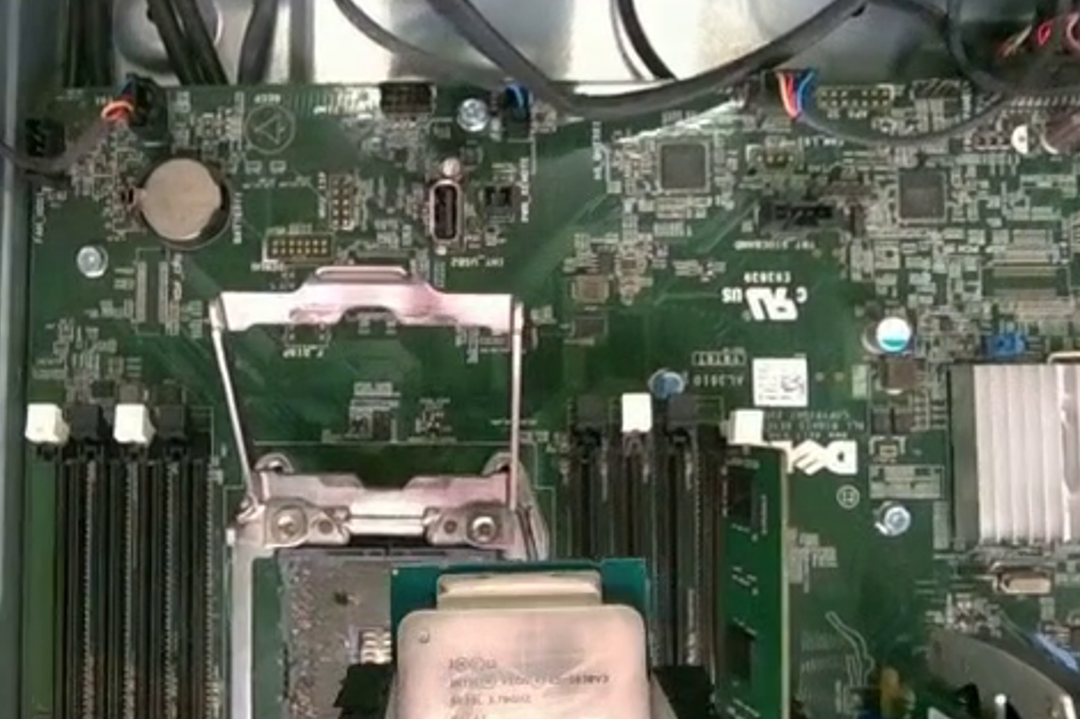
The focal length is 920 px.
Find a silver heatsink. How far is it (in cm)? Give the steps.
Position in the image: (1060, 444)
Edge pixels: (1060, 363), (1062, 543)
Span in the image = √((1062 - 1060)² + (543 - 363)²) = 180 px
True span ≈ 4.1 cm
Distance from the camera = focal length × true span / span in the image = 920 × 4.1 / 180 = 21.0 cm
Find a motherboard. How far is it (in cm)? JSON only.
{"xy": [876, 393], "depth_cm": 21.9}
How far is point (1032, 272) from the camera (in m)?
0.219
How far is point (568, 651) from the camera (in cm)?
15.5
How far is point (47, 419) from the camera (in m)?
0.206
